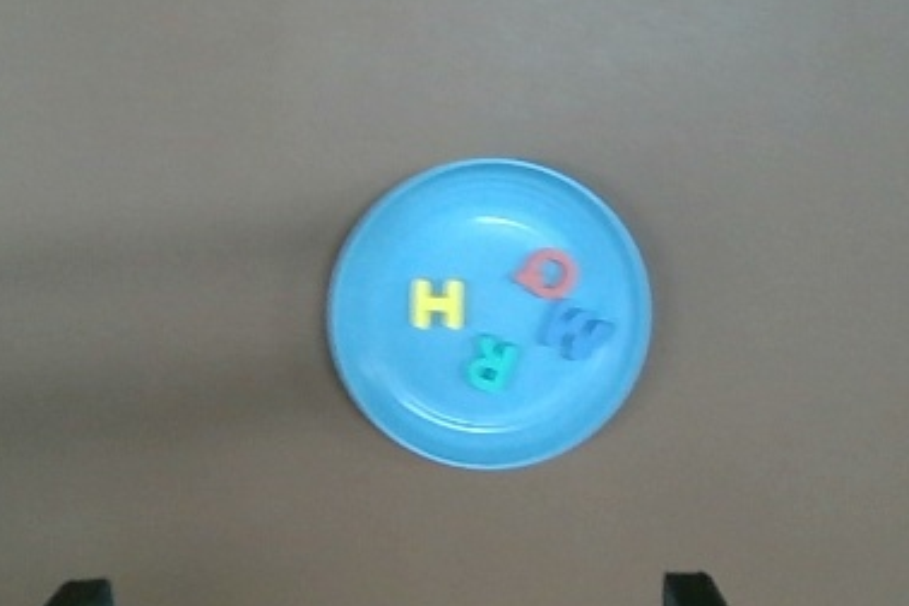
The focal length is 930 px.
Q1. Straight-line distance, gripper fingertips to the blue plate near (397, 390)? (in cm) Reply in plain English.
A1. About 44cm.

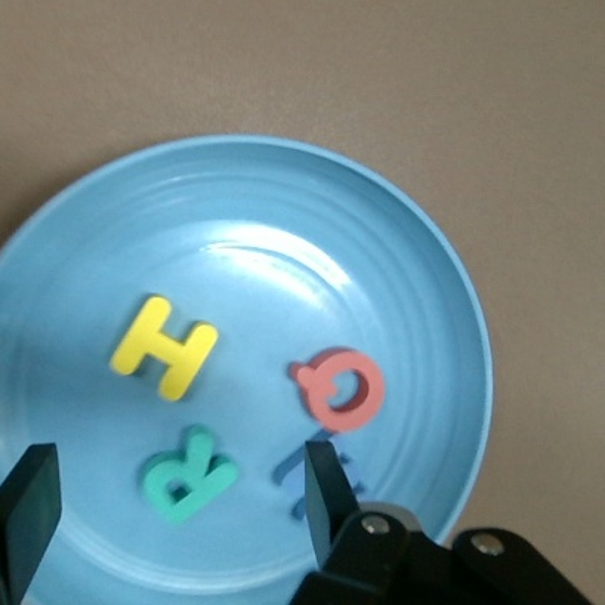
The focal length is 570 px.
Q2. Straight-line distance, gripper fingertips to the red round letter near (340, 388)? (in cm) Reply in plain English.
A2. About 9cm.

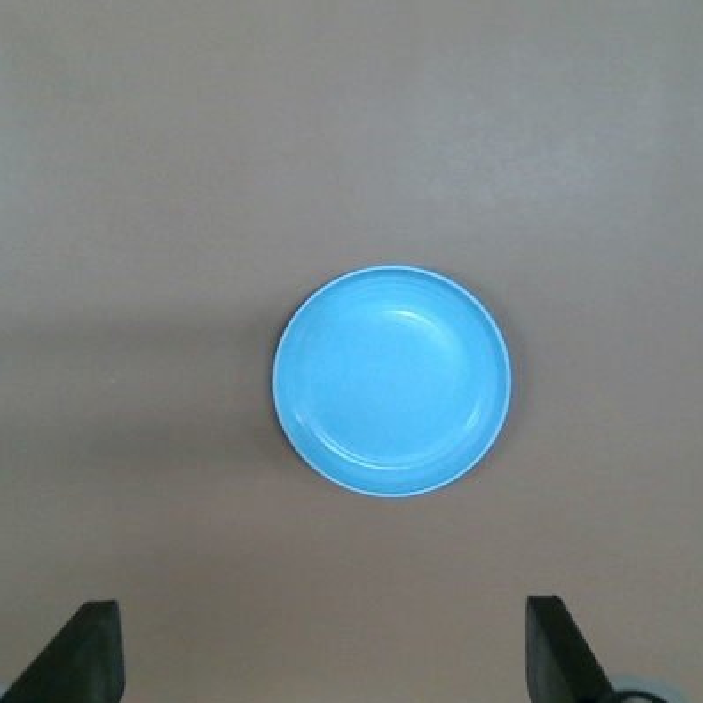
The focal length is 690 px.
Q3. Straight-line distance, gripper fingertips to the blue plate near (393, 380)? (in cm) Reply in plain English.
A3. About 43cm.

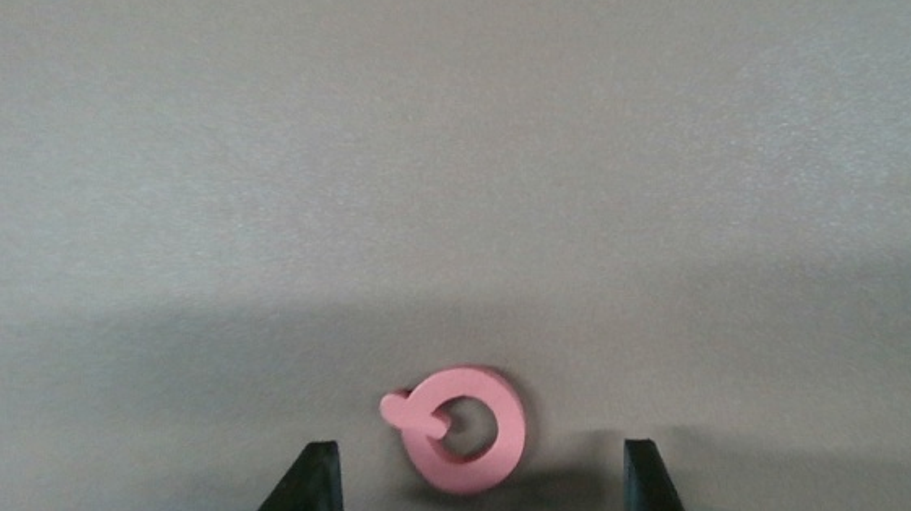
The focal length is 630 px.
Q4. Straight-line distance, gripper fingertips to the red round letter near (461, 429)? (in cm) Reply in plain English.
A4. About 1cm.

